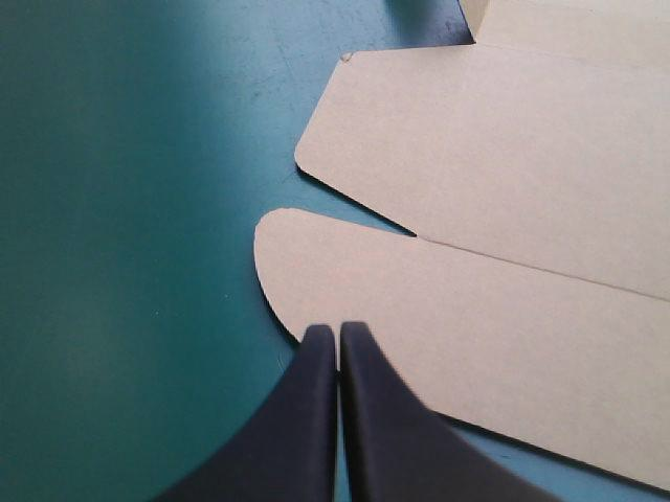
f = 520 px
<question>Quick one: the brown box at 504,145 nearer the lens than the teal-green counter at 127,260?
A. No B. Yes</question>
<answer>A</answer>
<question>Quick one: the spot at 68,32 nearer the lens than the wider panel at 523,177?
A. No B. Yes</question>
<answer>A</answer>
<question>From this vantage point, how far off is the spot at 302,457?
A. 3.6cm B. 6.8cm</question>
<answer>B</answer>
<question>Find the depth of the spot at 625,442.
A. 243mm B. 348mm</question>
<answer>A</answer>
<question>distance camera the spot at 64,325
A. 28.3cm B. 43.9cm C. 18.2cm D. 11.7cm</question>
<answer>A</answer>
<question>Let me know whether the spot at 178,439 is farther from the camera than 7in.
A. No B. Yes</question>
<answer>B</answer>
